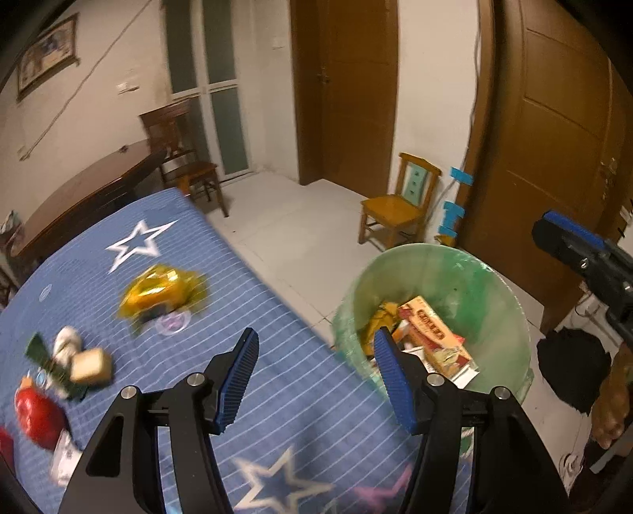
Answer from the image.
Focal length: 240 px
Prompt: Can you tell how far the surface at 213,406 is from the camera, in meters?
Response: 0.062 m.

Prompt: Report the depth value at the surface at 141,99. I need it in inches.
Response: 45.4 in.

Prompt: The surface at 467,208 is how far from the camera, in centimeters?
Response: 109.3 cm.

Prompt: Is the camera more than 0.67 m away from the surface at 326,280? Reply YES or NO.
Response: YES.

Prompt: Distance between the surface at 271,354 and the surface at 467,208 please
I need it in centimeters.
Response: 128.8 cm.

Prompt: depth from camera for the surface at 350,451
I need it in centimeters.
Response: 14.4 cm.

